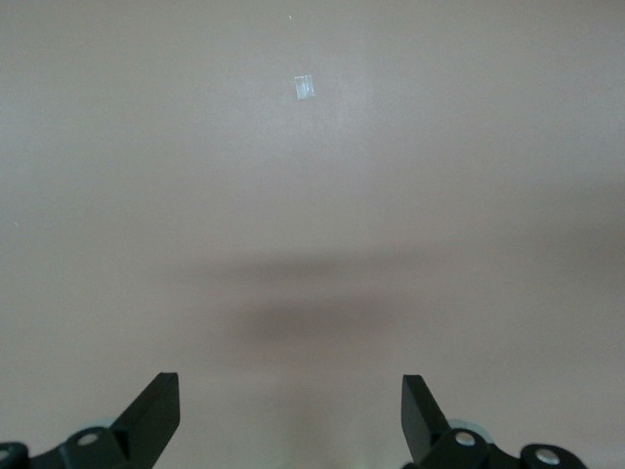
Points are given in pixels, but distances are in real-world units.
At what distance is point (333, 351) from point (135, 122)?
45.8 cm

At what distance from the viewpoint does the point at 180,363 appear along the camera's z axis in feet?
2.02

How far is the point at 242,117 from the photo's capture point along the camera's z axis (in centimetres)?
53.9

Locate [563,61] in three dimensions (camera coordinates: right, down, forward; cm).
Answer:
(34.8, -24.9, 52.5)

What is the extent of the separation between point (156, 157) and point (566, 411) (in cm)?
78.2

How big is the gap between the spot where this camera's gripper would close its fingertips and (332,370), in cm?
48.3

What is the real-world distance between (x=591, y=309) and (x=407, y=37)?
507 millimetres

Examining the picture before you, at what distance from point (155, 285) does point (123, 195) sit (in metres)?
0.14

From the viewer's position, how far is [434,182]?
559 mm

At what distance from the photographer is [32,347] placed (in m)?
0.61

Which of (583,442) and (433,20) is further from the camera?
(583,442)

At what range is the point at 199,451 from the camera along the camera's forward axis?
651 mm

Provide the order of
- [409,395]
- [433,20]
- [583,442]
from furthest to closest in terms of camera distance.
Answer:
[583,442]
[433,20]
[409,395]

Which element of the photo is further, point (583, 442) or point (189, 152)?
point (583, 442)

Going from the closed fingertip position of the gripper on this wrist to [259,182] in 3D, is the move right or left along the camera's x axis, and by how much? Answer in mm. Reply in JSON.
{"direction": "left", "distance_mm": 73}

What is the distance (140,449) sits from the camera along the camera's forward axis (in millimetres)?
120

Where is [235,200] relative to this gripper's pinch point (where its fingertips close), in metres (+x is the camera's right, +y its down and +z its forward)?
(-0.108, -0.119, 0.399)

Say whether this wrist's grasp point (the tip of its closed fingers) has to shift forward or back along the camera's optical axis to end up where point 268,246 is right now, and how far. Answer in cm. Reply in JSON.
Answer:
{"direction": "forward", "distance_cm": 41.4}

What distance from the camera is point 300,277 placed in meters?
0.59

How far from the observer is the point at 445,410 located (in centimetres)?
63.4

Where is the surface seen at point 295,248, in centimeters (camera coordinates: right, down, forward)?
(-3.1, 1.5, 57.8)

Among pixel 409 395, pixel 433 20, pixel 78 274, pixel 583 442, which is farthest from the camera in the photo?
pixel 583 442

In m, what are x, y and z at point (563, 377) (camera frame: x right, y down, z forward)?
(0.413, 0.231, 0.624)

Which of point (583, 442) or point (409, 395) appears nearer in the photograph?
point (409, 395)

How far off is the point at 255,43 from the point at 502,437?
0.74 meters

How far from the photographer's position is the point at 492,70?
527mm

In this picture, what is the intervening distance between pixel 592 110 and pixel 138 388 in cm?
82.0
